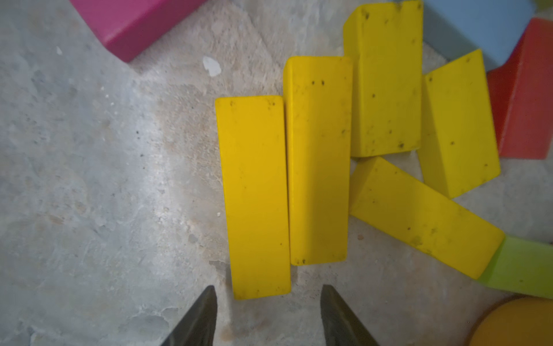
Which of the yellow bar at (x=250, y=118) and the yellow building block at (x=383, y=28) is closer to the fingertips?
Answer: yellow bar
